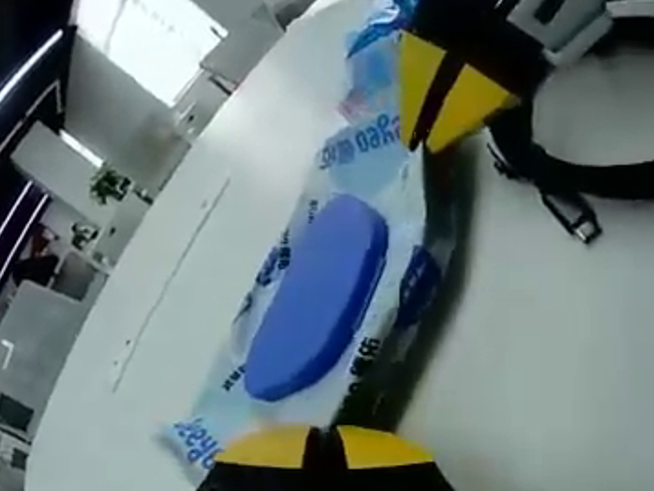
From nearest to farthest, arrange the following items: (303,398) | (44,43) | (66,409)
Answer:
(303,398), (66,409), (44,43)

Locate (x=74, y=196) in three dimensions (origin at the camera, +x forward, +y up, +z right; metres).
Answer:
(4.755, 0.704, -3.677)

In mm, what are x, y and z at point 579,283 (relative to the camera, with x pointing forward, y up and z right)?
(105, -12, 81)

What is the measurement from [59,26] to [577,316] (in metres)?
5.315

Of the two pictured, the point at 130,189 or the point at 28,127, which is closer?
the point at 130,189

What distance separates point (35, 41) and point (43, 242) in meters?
3.024

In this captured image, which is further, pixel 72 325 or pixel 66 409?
pixel 72 325

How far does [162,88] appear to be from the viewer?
13.317 feet

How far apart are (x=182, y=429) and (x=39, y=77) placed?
19.121ft

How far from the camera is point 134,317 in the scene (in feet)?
1.508

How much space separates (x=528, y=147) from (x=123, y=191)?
3639 mm

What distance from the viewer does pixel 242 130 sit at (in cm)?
59.5

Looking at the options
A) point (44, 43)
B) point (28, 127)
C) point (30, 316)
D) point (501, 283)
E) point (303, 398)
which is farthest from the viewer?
point (28, 127)

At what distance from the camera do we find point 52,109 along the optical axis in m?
4.716

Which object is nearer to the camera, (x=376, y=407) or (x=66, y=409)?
(x=376, y=407)

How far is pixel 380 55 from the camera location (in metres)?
0.225

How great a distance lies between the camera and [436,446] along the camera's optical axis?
4.32 inches

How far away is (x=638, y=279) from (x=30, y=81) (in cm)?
583.9

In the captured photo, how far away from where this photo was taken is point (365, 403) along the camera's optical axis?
0.127 meters

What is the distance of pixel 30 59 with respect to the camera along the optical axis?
2.984 m

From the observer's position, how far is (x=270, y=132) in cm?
46.2

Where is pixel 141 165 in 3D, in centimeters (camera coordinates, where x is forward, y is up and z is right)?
(244.8, 55.3, -128.8)

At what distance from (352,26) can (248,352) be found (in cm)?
23.0
